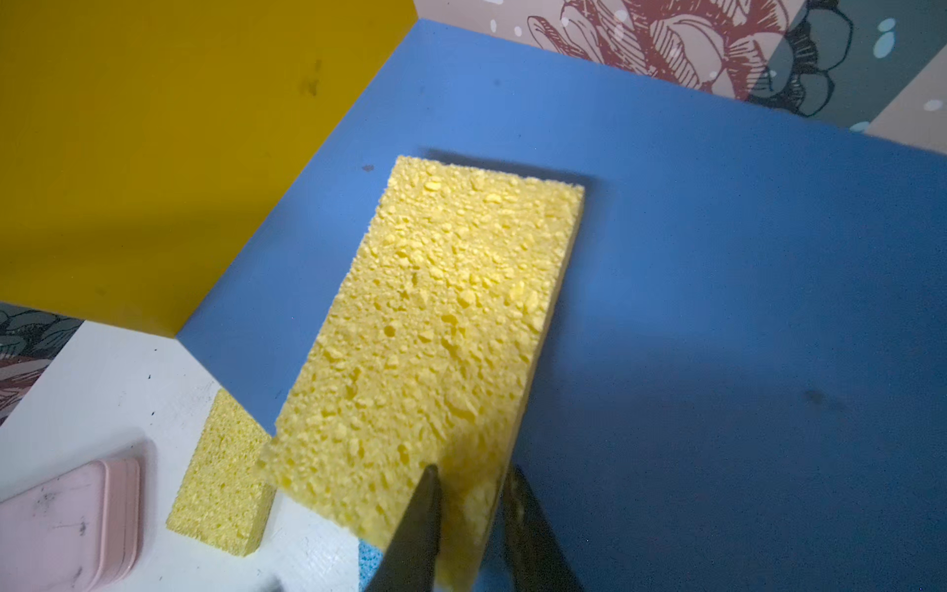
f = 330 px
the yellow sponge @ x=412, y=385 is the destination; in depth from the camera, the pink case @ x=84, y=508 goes closer
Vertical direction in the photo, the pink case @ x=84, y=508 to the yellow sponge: up.
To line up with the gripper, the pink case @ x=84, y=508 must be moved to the right in this image.
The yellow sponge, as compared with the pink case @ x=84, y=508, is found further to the right in the image.
